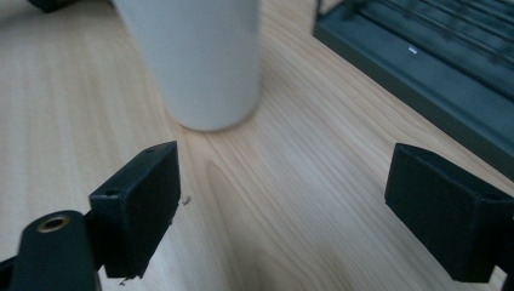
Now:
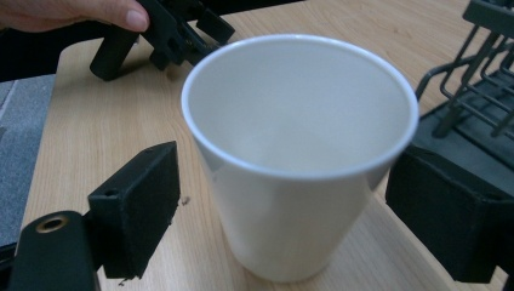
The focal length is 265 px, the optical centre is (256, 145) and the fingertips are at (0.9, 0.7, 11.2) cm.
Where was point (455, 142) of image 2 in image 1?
[356, 22]
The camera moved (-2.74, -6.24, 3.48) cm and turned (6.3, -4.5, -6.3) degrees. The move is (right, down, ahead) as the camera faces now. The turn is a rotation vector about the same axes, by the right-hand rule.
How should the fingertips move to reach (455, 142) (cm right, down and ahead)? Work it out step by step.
Match in image 1: (356, 22)
Lens distortion: small
Without the rotation = (356, 22) rotated by (-6.3, 4.5, 6.3) degrees = (387, 65)
Shift in y = 65 - 142 = -77 px
Pixels from centre = 65 - 145 = -80 px
Depth = (focal length × move down - pixels from centre × move ahead) / shift = (265 × (-6.24) - (-80) × 3.48) / (-77) = (-1653.6 - (-278.4)) / (-77) = -1375.2 / (-77) = 17.9 cm
Right of the camera = (x - centre x) × depth / focal length = (455 - 256) × 17.9 / 265 = 13.4 cm
Down from the camera = (y - centre y) × depth / focal length = (142 - 145) × 17.9 / 265 = -0.2 cm
From the fingertips = (right, down, depth) - fingertips = (13.4, -0.2, 17.9) - (0.9, 0.7, 11.2) = (12.5, -0.9, 6.7) cm
Would the fingertips close on that exact spot? no
